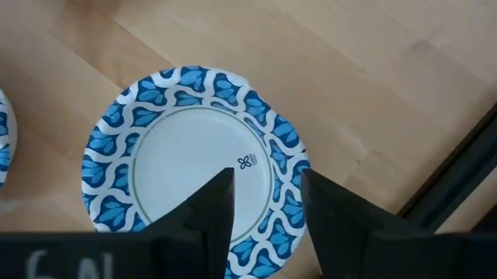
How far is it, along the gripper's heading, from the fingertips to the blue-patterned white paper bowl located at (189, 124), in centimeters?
The blue-patterned white paper bowl located at (189, 124) is 11 cm ahead.

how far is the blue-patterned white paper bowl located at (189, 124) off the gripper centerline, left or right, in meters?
Just about 0.06 m to the left.

